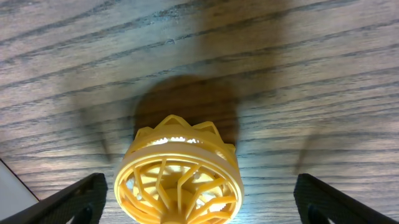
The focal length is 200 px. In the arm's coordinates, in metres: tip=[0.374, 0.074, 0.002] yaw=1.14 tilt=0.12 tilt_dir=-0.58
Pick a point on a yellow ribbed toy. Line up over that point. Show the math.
Yellow ribbed toy: pixel (180, 171)
Going straight down, the gripper lands at: (197, 169)
Gap right in the image ~ -0.006 m
Gap up in the image ~ 0.025 m
Image right, in the arm's axes = (cos(yaw), sin(yaw)) = (cos(1.14), sin(1.14)) = (0.418, 0.909)
Image up, in the arm's axes = (-sin(yaw), cos(yaw)) = (-0.909, 0.418)
Move = gap right * image right + gap up * image up = -0.006 * (0.418, 0.909) + 0.025 * (-0.909, 0.418) = (-0.025, 0.005) m
Target = tip + move = (0.374, 0.074) + (-0.025, 0.005) = (0.349, 0.079) m
Distance to move = sqrt((-0.025)**2 + 0.005**2) = 0.025 m
Lined up already (within 0.02 m)? 0.025 >= 0.02, so no
